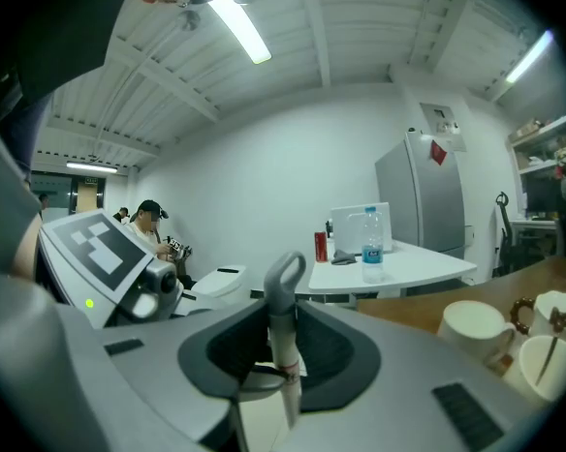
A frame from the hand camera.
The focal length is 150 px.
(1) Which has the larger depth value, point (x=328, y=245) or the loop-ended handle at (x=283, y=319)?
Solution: I'd go with point (x=328, y=245).
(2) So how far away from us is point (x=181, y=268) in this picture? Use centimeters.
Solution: Maybe 217.8 centimeters.
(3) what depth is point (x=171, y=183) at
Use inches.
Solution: It's about 93.0 inches away.
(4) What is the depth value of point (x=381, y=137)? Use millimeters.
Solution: Roughly 1299 millimeters from the viewpoint.
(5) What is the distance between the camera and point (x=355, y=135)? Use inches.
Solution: Point (x=355, y=135) sits about 54.8 inches away.
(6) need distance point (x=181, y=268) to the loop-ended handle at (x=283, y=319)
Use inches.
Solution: It's about 110.2 inches.
